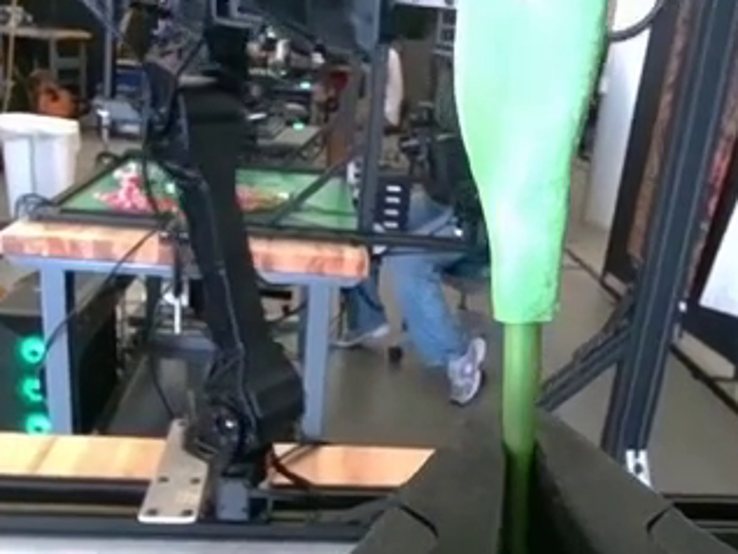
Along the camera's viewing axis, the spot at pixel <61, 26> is 17.3 feet out.
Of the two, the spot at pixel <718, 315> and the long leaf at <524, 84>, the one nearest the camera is the long leaf at <524, 84>.
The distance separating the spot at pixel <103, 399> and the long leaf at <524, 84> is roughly 7.6 feet.
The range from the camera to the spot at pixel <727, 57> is 1.9 feet.
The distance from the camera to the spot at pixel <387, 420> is 9.1 feet.
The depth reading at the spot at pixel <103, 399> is 7.4 feet.
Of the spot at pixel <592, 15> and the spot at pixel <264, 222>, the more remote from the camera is the spot at pixel <264, 222>.
